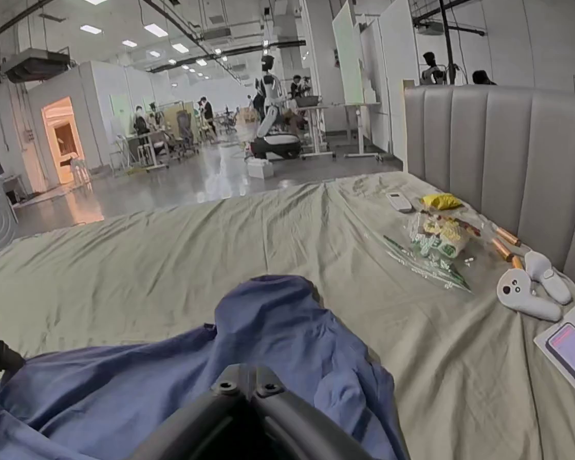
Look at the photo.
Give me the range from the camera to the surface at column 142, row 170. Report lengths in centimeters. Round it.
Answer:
538 cm.
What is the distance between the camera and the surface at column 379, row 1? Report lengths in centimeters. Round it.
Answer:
520 cm.
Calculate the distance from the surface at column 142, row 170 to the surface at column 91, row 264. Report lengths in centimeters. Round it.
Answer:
541 cm.
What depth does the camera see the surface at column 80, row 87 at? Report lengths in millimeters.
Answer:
5420 mm.
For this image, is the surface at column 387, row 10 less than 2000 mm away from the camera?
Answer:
Nope.
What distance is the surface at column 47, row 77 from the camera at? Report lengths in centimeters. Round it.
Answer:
497 cm.
